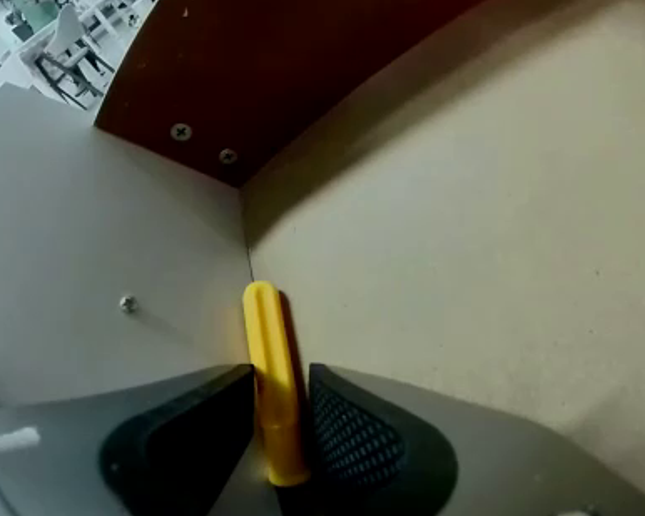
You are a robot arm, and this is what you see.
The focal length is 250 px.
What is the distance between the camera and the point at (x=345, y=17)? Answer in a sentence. Relative to the camera, the point at (x=345, y=17) sits at a depth of 8.8 centimetres.
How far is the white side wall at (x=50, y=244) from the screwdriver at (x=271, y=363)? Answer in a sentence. Measured point to point, the white side wall at (x=50, y=244) and the screwdriver at (x=271, y=363) are 10.7 centimetres apart.
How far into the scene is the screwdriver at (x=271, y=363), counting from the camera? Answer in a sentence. Looking through the camera, the screwdriver at (x=271, y=363) is about 11.3 centimetres away.
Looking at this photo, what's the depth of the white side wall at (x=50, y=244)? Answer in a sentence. The distance between the lens and the white side wall at (x=50, y=244) is 6.2 centimetres.
